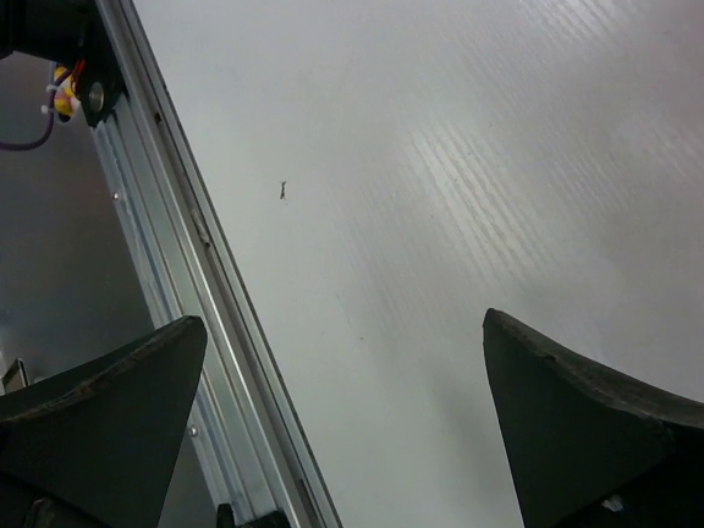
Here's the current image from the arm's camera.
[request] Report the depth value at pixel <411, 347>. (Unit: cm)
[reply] Roughly 26.8 cm.
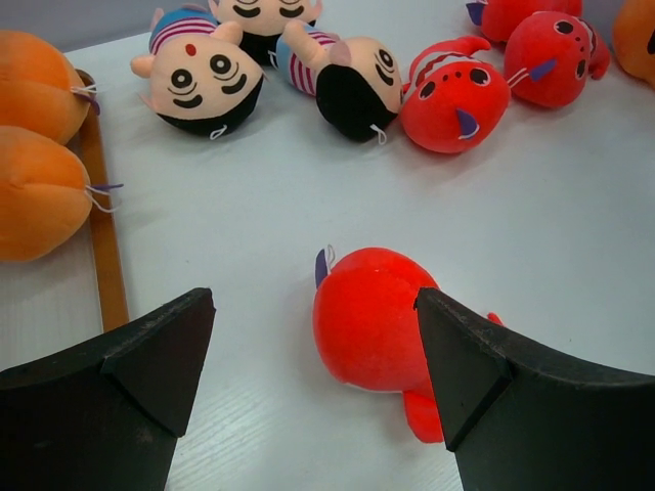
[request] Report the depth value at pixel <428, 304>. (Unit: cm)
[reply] Roughly 13.8 cm.
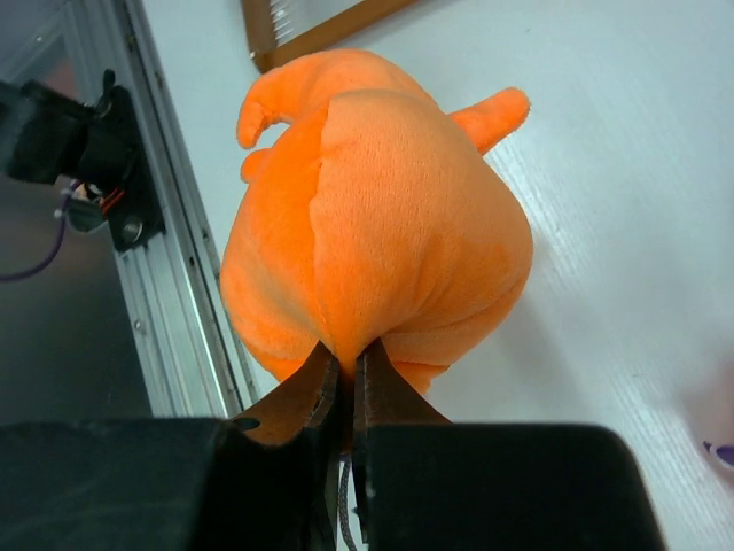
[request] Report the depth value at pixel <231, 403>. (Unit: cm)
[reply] Roughly 42.3 cm.
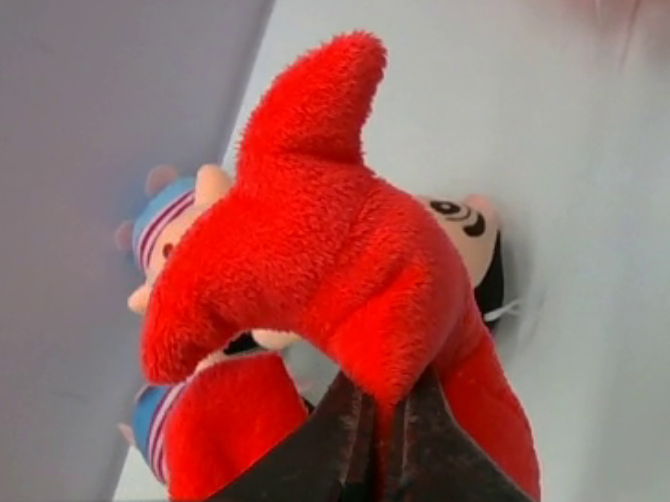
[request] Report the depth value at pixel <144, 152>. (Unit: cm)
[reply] Roughly 61.4 cm.
